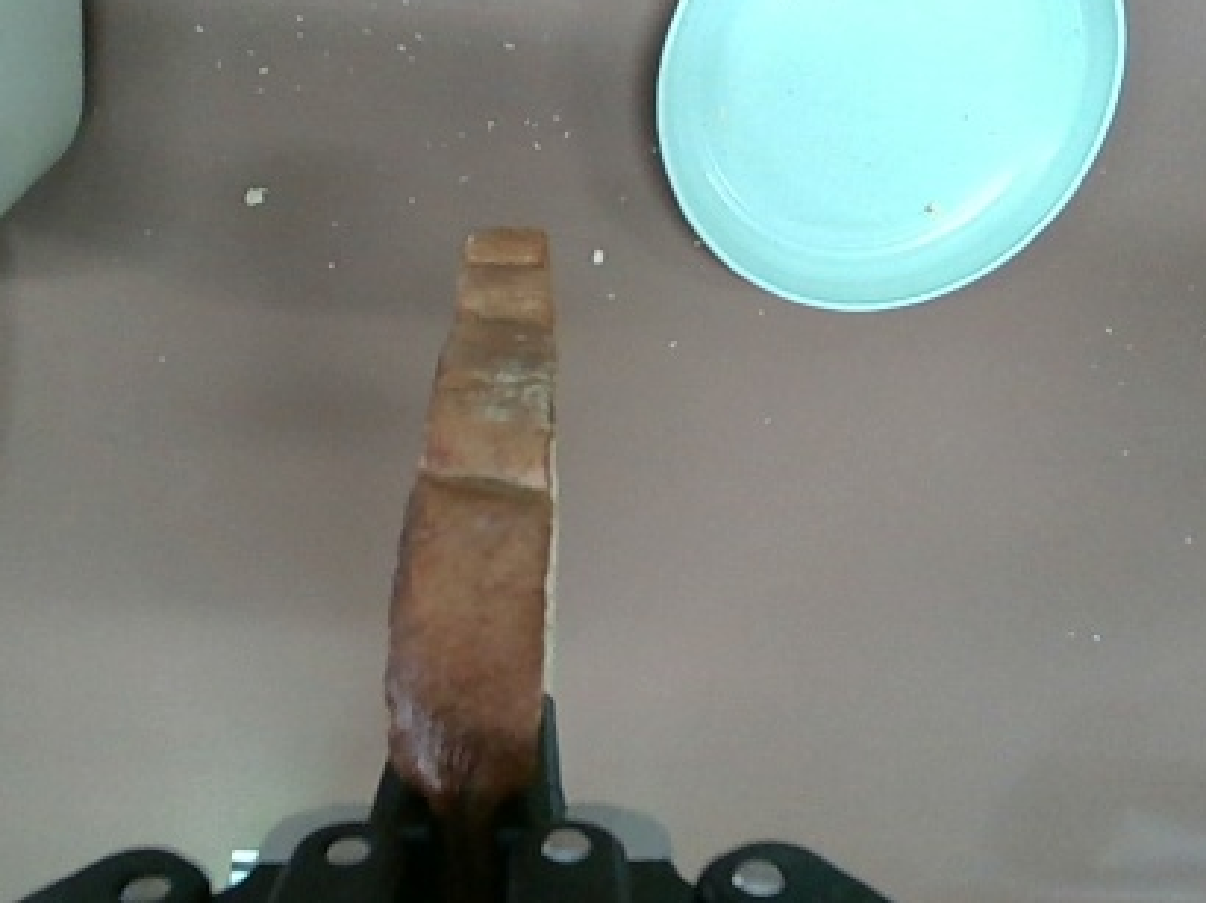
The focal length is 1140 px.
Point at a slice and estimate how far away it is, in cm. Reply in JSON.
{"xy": [480, 533], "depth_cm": 13.1}
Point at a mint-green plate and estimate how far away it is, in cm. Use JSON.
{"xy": [895, 69], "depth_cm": 48.7}
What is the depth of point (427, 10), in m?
0.46
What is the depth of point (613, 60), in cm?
47.7
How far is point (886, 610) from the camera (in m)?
0.62
